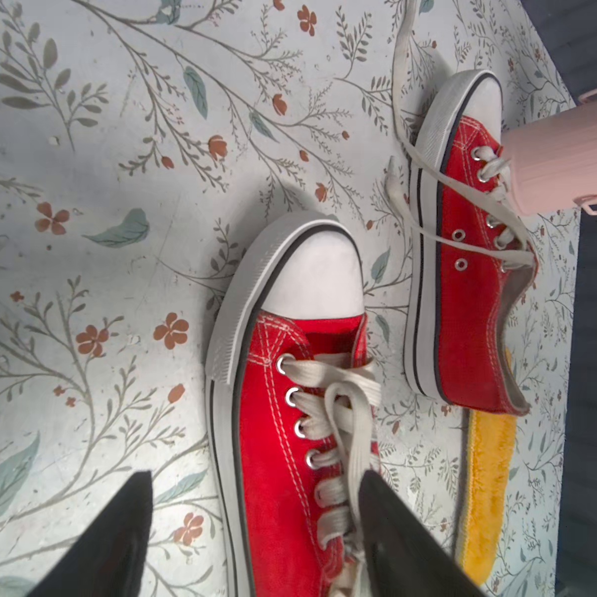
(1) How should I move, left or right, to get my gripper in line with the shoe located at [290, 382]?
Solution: right
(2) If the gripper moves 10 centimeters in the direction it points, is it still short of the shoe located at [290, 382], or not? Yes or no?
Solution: no
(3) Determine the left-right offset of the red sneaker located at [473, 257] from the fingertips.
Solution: right 15.7 centimeters
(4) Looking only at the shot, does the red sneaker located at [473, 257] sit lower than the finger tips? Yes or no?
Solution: no
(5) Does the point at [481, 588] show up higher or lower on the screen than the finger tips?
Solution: lower
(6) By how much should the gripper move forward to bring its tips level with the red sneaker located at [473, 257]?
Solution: 16.1 centimeters
